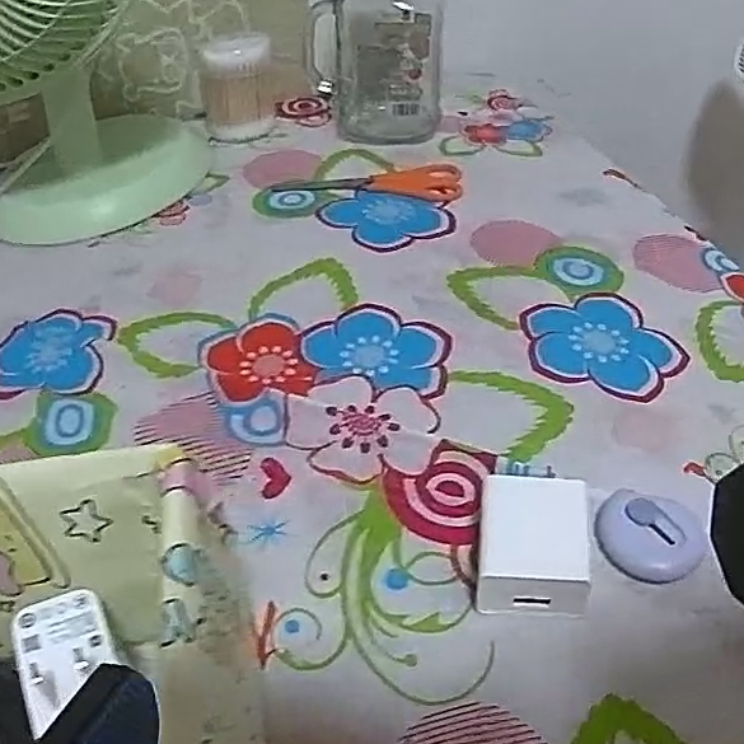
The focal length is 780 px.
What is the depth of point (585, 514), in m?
0.280
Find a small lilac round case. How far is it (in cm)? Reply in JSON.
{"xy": [650, 528], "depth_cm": 29.5}
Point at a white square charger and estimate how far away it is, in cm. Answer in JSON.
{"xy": [530, 546], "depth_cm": 27.0}
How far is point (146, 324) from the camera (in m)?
0.387
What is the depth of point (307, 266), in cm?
42.7
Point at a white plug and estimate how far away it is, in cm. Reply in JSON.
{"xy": [65, 647], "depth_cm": 18.6}
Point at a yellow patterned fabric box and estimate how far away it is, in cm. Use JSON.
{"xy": [197, 705], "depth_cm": 14.9}
